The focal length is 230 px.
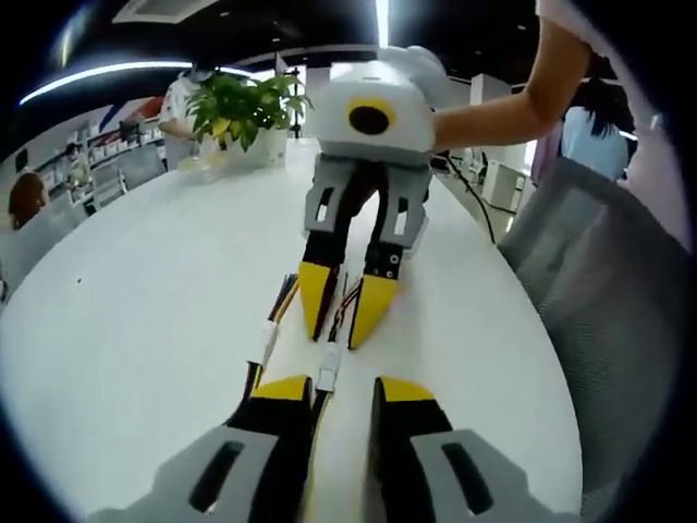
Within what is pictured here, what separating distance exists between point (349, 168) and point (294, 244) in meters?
0.121

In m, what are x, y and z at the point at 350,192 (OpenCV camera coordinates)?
(0.003, -0.054, 0.154)

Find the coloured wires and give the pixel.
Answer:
[340,314]

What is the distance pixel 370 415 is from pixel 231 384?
0.084 metres

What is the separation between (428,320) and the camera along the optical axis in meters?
0.166

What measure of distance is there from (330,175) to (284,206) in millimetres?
209

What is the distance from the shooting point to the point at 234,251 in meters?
0.234

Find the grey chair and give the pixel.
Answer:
(610, 283)

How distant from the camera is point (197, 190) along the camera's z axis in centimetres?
45.3

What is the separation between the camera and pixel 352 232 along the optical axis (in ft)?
0.900

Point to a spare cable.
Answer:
[270,347]

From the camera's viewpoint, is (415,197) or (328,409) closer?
(328,409)

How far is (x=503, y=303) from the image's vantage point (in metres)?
0.181

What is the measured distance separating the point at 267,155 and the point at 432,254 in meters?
0.555

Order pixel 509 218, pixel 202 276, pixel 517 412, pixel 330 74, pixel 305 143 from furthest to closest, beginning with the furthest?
pixel 330 74 > pixel 509 218 > pixel 305 143 > pixel 202 276 > pixel 517 412

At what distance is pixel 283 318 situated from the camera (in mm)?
162

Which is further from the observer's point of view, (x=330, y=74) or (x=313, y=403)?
(x=330, y=74)

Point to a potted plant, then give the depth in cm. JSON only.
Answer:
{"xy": [242, 106], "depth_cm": 44.5}

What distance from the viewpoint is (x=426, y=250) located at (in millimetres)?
250

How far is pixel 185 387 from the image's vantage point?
0.349 feet

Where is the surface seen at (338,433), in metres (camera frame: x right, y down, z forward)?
(-0.004, 0.085, 0.099)
